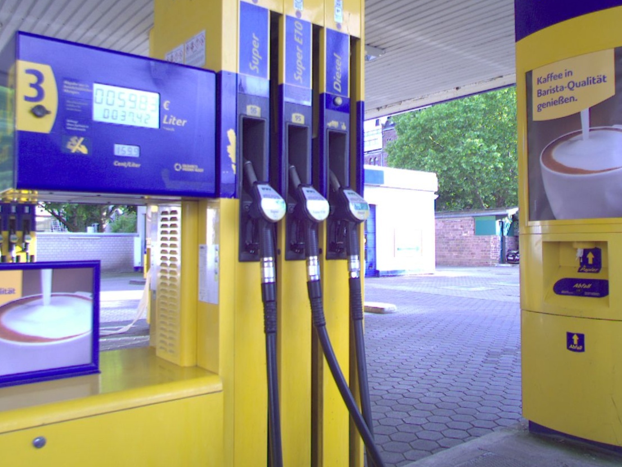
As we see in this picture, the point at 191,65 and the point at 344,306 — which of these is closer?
the point at 191,65

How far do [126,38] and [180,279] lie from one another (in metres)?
7.73

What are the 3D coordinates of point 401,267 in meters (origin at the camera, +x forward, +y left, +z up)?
(24.19, -3.93, -1.42)

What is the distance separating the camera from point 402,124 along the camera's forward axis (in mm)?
41182

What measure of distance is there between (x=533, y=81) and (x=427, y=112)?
35809 mm

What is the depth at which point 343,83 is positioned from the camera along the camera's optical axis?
200 centimetres

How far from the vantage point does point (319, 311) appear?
1059 centimetres

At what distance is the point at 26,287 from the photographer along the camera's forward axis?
7.95 metres

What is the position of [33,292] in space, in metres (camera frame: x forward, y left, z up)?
(7.62, 3.71, -0.75)

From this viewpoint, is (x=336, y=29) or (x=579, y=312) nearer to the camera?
(x=336, y=29)

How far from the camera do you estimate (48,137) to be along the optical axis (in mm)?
1370

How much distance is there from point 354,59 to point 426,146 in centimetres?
3905

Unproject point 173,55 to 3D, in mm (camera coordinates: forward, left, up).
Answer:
(1355, 334, 416)

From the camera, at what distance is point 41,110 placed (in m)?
1.31

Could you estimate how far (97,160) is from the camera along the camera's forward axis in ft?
4.03

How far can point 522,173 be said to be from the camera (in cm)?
377

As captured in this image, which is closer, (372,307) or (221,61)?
(221,61)

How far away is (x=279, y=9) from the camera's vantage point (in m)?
1.44

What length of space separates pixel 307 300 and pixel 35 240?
472 centimetres

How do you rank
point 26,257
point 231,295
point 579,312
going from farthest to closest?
point 231,295
point 579,312
point 26,257

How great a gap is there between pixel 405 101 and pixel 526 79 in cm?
1006

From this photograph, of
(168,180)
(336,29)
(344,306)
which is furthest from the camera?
(344,306)

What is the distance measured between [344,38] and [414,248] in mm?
23498
